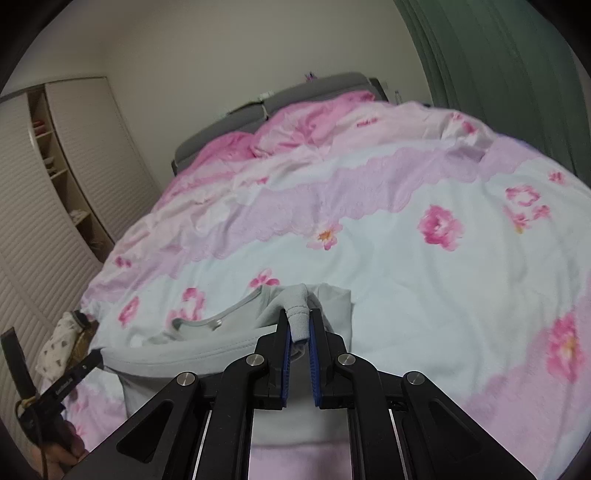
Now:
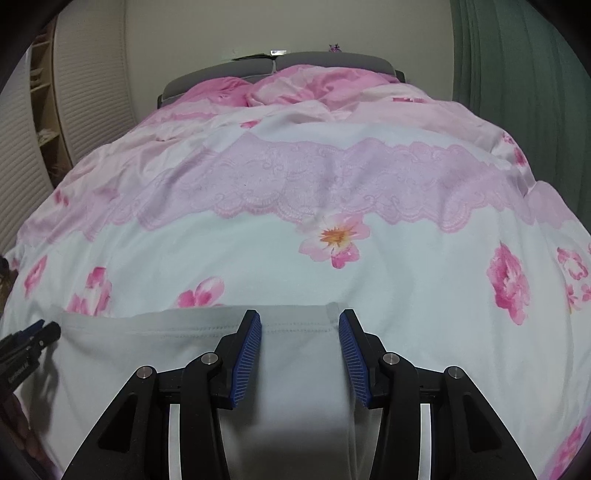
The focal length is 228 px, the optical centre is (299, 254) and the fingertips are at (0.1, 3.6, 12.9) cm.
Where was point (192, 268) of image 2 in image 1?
[254, 269]
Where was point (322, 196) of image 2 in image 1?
[315, 216]
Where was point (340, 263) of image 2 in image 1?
[328, 247]
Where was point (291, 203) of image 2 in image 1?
[298, 224]
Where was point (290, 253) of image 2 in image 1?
[302, 249]
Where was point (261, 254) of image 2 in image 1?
[287, 253]
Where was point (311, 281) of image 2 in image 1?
[314, 259]
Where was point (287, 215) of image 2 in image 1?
[297, 231]
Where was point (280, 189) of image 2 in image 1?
[290, 218]
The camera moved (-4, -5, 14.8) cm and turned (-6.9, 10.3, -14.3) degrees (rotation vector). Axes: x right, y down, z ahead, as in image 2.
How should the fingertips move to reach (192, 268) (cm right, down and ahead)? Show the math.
In image 1: (254, 269)
Lens distortion: small
With the camera's turn undone = (254, 269) rotated by (6.9, -10.3, 14.3) degrees = (211, 224)
Shift in y = 224 - 268 = -44 px
Pixels from centre = 224 - 254 = -30 px
Depth = (focal length * move down - pixels from centre * move ahead) / shift = (228 * (-5) - (-30) * 14.8) / (-44) = (-1140 - (-444)) / (-44) = -696 / (-44) = 15.8 cm
Right of the camera ≈ -8.0 cm
Down from the camera ≈ 1.1 cm
From the fingertips = (right, down, depth) - fingertips = (-8.0, 1.1, 15.8) - (0.1, 3.6, 12.9) = (-8.1, -2.5, 2.9) cm
Between the fingers? no
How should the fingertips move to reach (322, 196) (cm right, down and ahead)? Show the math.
In image 1: (315, 216)
Lens distortion: small
With the camera's turn undone = (315, 216) rotated by (6.9, -10.3, 14.3) degrees = (287, 187)
Shift in x = 287 - 322 = -35 px
Pixels from centre = 287 - 299 = -12 px
Depth = (focal length * move right - pixels from centre * move ahead) / shift = (228 * (-4) - (-12) * 14.8) / (-35) = (-912 - (-177.6)) / (-35) = -734.4 / (-35) = 21.0 cm
Right of the camera = (x - centre x) * depth / focal length = (322 - 299) * 21.0 / 228 = 2.1 cm
Down from the camera = (y - centre y) * depth / focal length = (196 - 254) * 21.0 / 228 = -5.3 cm
From the fingertips = (right, down, depth) - fingertips = (2.1, -5.3, 21.0) - (0.1, 3.6, 12.9) = (2.0, -8.9, 8.1) cm
Between the fingers? no
